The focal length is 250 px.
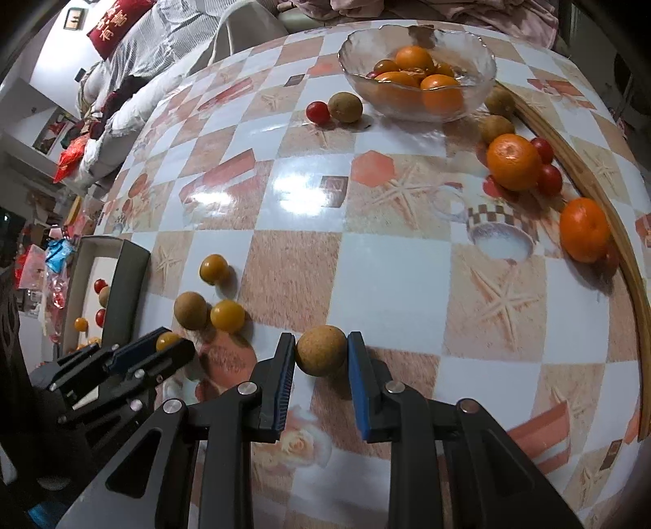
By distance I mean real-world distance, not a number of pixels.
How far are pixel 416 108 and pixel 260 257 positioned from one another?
149mm

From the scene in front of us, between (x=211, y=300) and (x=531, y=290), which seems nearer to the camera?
(x=531, y=290)

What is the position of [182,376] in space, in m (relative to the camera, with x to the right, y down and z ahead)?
(-0.109, 0.078, 0.167)

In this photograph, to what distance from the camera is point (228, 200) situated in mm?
193

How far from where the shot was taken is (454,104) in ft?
0.38

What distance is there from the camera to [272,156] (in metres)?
0.19

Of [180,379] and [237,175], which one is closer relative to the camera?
[180,379]

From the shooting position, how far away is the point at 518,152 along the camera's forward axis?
96mm

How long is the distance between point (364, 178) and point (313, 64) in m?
0.20

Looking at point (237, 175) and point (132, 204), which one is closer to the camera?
point (237, 175)

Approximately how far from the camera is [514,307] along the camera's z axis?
107 mm

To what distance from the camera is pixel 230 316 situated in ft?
0.48

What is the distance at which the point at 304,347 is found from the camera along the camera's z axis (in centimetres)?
10.8

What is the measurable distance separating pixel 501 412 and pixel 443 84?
0.21 metres

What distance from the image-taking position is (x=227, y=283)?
0.17 metres

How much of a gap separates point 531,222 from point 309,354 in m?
0.15

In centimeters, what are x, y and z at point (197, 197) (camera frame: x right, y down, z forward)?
(-11.5, -7.6, 20.9)

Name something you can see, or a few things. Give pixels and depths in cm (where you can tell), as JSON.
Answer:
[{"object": "red tomato", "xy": [317, 111], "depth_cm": 16.9}, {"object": "glass bowl", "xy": [480, 87]}]
